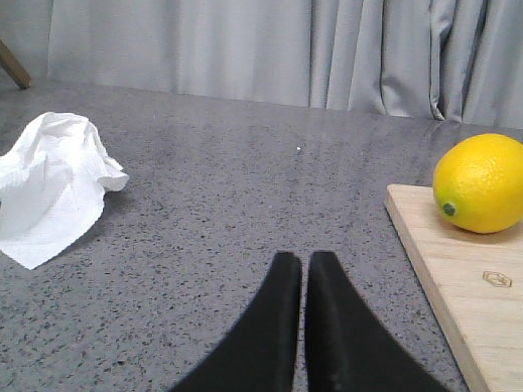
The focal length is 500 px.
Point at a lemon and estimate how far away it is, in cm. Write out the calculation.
Position in the image: (485, 182)
Edge pixels: (487, 134), (487, 233)
Apparent span = 233 - 134 = 99 px
Real span ~ 7.1 cm
Distance from the camera = focal length * real span / apparent span = 500 * 7.1 / 99 = 35.9 cm
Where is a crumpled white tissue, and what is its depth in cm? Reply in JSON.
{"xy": [45, 184], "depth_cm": 34.2}
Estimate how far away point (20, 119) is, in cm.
54.1
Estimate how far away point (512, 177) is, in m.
0.330
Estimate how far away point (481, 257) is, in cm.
32.4
